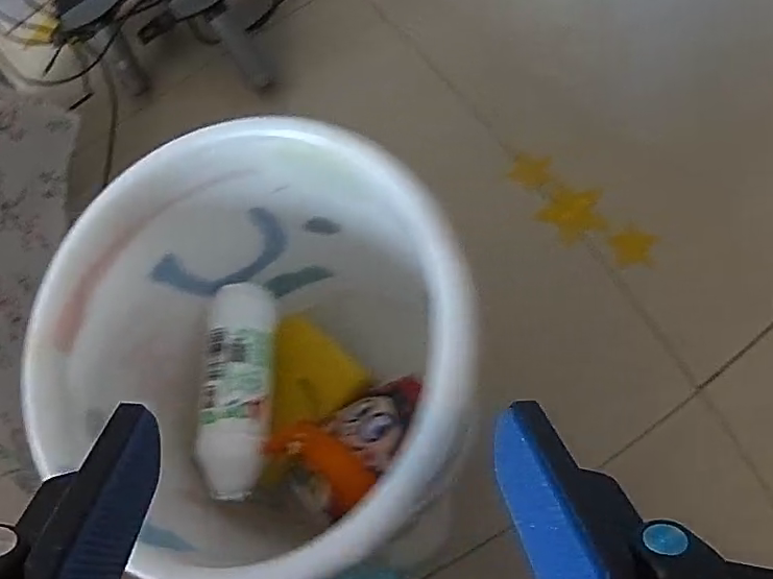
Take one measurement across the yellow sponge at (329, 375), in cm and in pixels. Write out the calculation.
Physical size ≈ 5.2 cm
Opposite edges: (275, 373), (371, 377)
Apparent size = √((371 − 275)² + (377 − 373)²) = 96 px
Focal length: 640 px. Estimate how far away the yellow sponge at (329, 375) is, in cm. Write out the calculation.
Depth = focal length × physical size ÷ apparent size = 640 × 5.2 ÷ 96 = 34.7 cm
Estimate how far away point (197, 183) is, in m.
0.29
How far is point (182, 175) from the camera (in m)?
0.29
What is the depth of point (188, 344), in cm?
35.3
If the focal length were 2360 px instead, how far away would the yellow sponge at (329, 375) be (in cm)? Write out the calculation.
Depth = focal length × physical size ÷ apparent size = 2360 × 5.2 ÷ 96 = 127.8 cm
